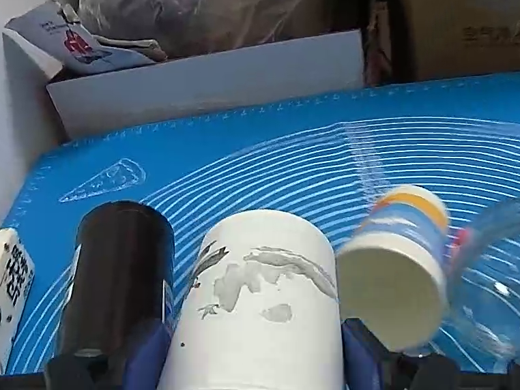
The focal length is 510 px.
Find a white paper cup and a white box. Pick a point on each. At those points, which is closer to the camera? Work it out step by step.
White paper cup: pixel (251, 386), depth: about 10.1 cm
White box: pixel (327, 63), depth: about 51.7 cm
Comparison: 10.1 < 51.7
Closer to the camera: white paper cup
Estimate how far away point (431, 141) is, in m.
0.436
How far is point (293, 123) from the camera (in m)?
0.503
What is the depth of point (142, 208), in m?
0.323
